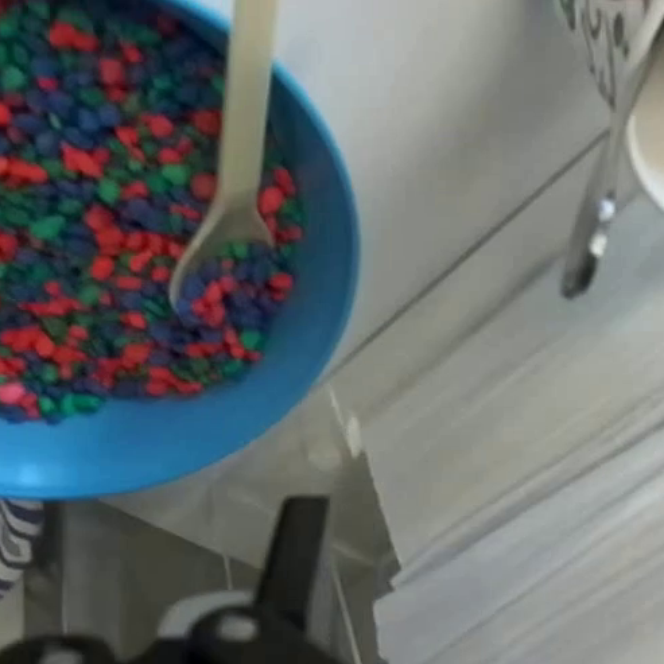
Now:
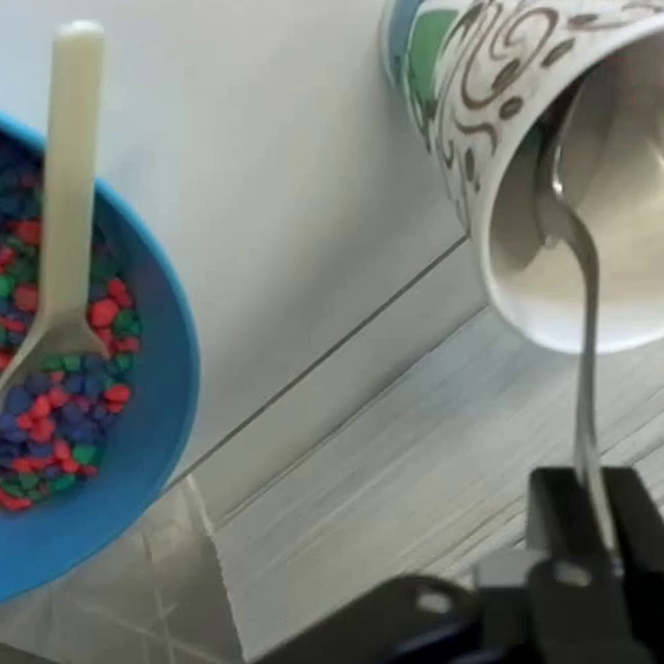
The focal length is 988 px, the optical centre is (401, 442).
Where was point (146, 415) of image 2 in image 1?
[306, 302]
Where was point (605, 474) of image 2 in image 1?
moved
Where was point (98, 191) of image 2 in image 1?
[275, 75]
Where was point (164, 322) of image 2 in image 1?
[327, 208]
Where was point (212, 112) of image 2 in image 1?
[369, 7]
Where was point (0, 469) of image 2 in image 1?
[174, 355]
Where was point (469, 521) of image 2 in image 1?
[614, 409]
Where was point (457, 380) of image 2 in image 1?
[599, 275]
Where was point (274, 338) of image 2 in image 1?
[421, 236]
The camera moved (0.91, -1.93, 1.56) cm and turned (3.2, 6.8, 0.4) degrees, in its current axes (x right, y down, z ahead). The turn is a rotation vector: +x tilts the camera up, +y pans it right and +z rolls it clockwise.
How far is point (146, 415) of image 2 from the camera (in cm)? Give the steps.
Match in image 1: (306, 302)
Lens distortion: small
Corrected for the turn = (306, 302) rotated by (-3.2, -6.8, -0.4) degrees = (186, 357)
Parallax in y = 357 − 415 = -58 px
Pixels from centre = 357 − 442 = -85 px
Depth = (focal length × move down − pixels from centre × move ahead) / parallax = (988 × (-1.93) − (-85) × 1.56) / (-58) = (-1906.84 − (-132.6)) / (-58) = -1774.24 / (-58) = 30.6 cm
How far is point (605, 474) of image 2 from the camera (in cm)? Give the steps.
Match in image 1: it moved, so can't triangulate
Depth ≈ 16.5 cm
